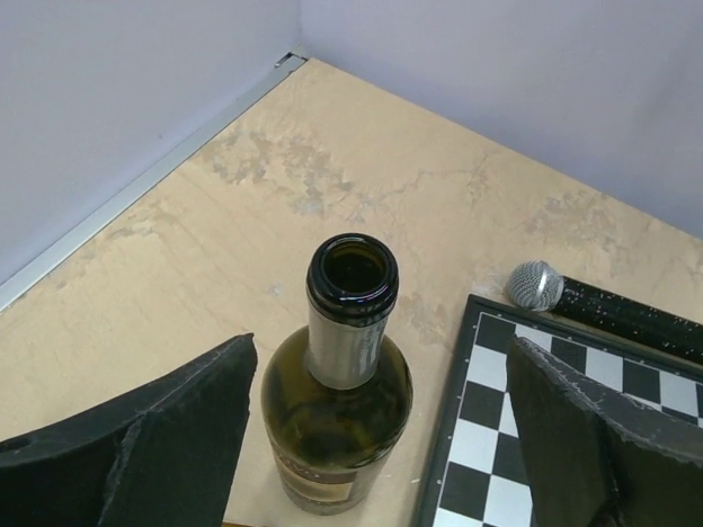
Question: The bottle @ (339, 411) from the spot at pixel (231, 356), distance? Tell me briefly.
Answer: Close to 8.8 centimeters.

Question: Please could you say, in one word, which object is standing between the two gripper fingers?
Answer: Bottle

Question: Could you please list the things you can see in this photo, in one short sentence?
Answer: I can see an open glass bottle, a microphone, a checkered board and two dark gripper fingers on a beige surface.

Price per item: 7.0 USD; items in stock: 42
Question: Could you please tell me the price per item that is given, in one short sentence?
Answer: The price per item is 7.0 USD.

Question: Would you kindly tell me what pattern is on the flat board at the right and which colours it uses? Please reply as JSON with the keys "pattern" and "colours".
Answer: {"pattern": "checkered", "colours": ["black", "white"]}

